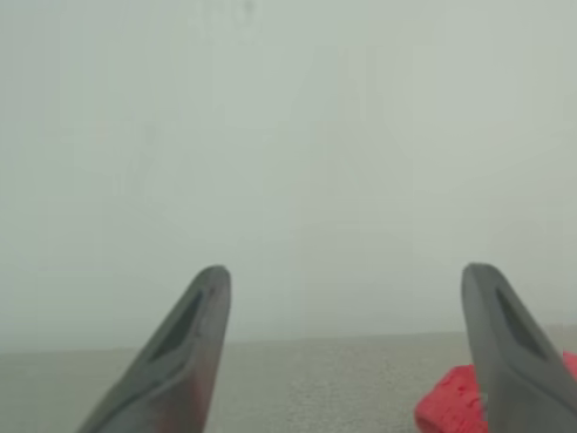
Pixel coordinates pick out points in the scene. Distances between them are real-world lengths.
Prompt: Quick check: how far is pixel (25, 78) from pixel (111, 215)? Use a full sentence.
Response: The estimated distance from pixel (111, 215) to pixel (25, 78) is 5.2in.

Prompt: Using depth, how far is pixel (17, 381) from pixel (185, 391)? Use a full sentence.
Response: The straight-line distance between pixel (17, 381) and pixel (185, 391) is 13.3in.

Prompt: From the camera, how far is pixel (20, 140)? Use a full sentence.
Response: From the viewpoint of this photo, pixel (20, 140) is 20.0in away.

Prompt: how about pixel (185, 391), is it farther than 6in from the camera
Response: No.

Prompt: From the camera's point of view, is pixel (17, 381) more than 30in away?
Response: No.

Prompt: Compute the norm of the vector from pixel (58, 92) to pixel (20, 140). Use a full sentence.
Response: Pixel (58, 92) and pixel (20, 140) sit about 2.1in from each other.

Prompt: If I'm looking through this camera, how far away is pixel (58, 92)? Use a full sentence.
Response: The camera's distance to pixel (58, 92) comes out to 19.8in.

